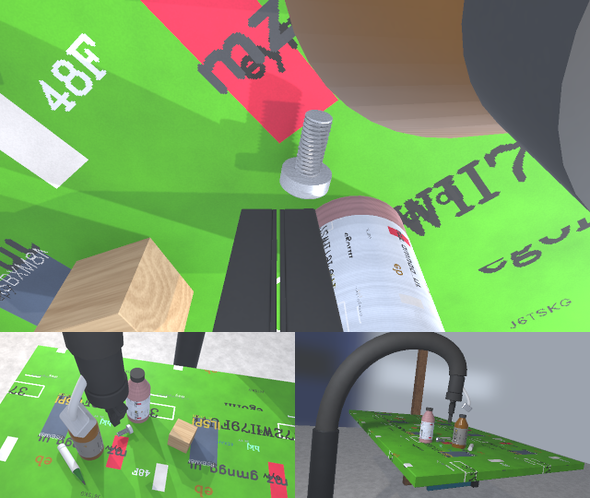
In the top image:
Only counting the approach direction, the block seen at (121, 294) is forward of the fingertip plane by 6 centimetres.
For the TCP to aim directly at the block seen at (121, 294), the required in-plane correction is 7 centimetres to the left and 8 centimetres down.
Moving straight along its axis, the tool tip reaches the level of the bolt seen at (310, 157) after 8 centimetres.
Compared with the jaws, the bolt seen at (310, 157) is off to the right.
